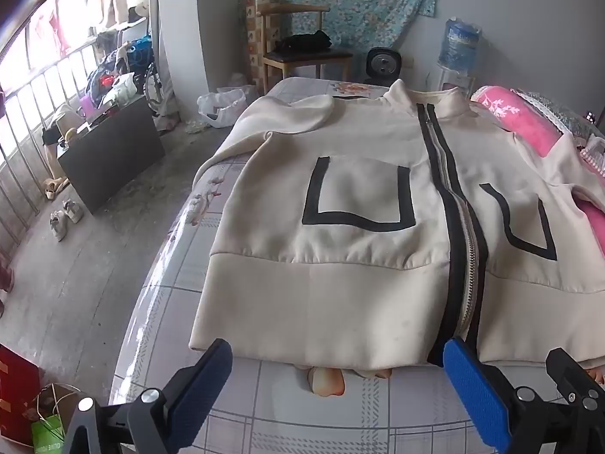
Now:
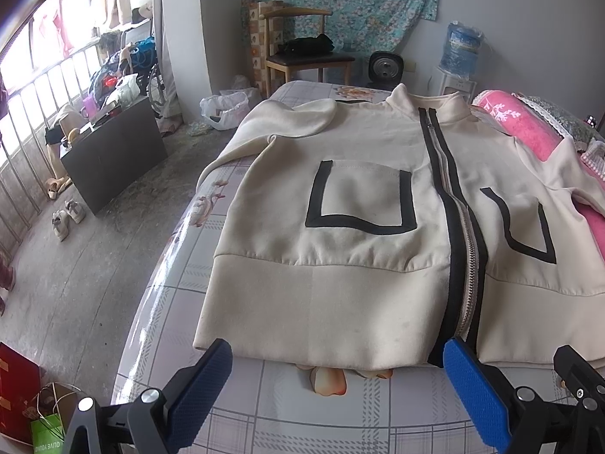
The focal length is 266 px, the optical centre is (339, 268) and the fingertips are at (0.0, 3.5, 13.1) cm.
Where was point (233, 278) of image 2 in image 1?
[229, 276]
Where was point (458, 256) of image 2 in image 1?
[457, 253]
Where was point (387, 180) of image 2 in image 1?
[385, 176]
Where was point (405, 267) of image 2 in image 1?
[404, 264]
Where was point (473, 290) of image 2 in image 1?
[473, 288]
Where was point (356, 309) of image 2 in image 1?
[354, 307]
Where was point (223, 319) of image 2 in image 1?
[219, 318]
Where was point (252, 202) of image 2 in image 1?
[248, 199]
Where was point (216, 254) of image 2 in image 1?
[212, 252]
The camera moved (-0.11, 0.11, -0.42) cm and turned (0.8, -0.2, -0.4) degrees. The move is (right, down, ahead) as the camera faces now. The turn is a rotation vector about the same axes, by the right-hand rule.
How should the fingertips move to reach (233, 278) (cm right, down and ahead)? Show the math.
In image 1: (229, 276)
Lens distortion: small
With the camera's turn undone = (229, 276) rotated by (-0.8, 0.2, 0.4) degrees = (230, 279)
Parallax in x = 230 - 233 = -3 px, too small to triangulate
Estimated depth ≈ 22.0 cm
Right of the camera ≈ -9.3 cm
Down from the camera ≈ 0.8 cm
From the fingertips = (right, down, depth) - fingertips = (-9.3, 0.8, 22.0) - (0.0, 3.5, 13.1) = (-9.3, -2.7, 8.9) cm
Is that point where the fingertips would close? no
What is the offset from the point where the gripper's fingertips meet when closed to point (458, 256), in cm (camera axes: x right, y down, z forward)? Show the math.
In image 1: (457, 253)
Lens distortion: small
With the camera's turn undone = (457, 253) rotated by (-0.8, 0.2, 0.4) degrees = (458, 258)
Parallax in y = 258 - 256 = 2 px, too small to triangulate
Estimated depth ≈ 21.8 cm
Right of the camera ≈ 10.5 cm
Down from the camera ≈ -1.1 cm
From the fingertips = (right, down, depth) - fingertips = (10.5, -1.1, 21.8) - (0.0, 3.5, 13.1) = (10.5, -4.6, 8.7) cm
Is that point where the fingertips would close? no
